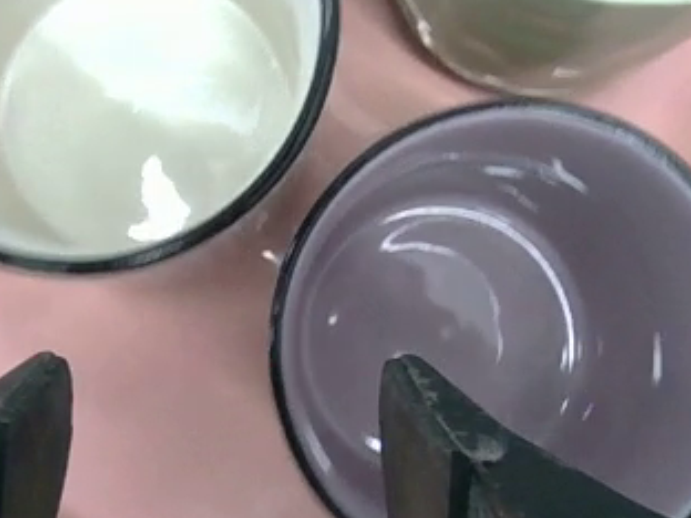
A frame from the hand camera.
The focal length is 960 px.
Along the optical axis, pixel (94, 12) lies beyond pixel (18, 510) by 5.8 inches.
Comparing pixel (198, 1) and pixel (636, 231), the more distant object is pixel (198, 1).
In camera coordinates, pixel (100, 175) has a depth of 9.9 inches.
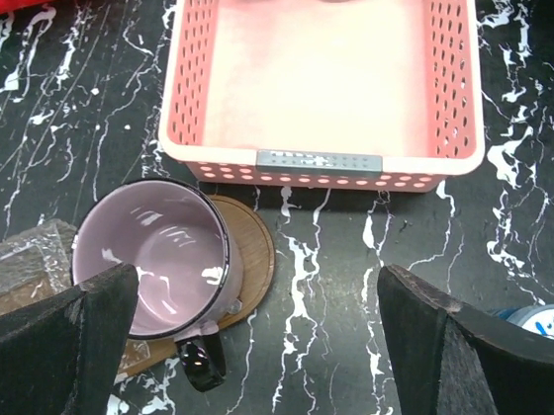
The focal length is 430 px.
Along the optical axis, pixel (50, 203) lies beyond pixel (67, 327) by 10.4 inches.
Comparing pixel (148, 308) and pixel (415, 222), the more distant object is pixel (415, 222).
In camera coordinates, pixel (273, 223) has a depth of 13.8 inches.
